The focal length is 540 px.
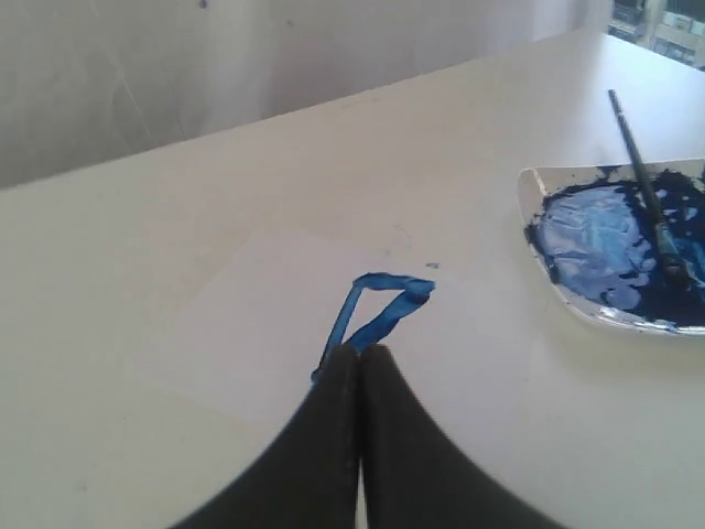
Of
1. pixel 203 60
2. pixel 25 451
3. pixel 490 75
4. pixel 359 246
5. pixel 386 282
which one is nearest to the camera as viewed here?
pixel 25 451

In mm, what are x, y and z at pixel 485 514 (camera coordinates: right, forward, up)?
(15, 61, -31)

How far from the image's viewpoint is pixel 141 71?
70.9cm

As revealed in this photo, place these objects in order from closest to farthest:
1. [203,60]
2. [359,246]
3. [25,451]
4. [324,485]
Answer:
[324,485]
[25,451]
[359,246]
[203,60]

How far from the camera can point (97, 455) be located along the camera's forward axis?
1.279ft

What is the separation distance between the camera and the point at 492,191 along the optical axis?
62.7 cm

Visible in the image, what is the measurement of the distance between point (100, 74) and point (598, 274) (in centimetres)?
62.0

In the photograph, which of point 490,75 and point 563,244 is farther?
point 490,75

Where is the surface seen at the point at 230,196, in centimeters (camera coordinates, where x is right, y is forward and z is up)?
(-14.2, 63.8, 5.1)

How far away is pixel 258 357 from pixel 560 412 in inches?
9.37

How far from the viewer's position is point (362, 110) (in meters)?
0.80

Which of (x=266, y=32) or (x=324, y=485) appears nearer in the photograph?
(x=324, y=485)

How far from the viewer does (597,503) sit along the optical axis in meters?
0.35

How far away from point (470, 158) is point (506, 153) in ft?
0.15

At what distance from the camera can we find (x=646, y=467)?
0.36 meters

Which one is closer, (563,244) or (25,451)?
(25,451)

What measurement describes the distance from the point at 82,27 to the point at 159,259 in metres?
0.31

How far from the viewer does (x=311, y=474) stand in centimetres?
7.0

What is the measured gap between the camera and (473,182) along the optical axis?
64.3 cm

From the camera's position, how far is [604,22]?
1050 millimetres

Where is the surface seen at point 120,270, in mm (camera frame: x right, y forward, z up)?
(-231, 546, -30)

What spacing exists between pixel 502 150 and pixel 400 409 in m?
0.65

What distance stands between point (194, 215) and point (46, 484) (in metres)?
0.31
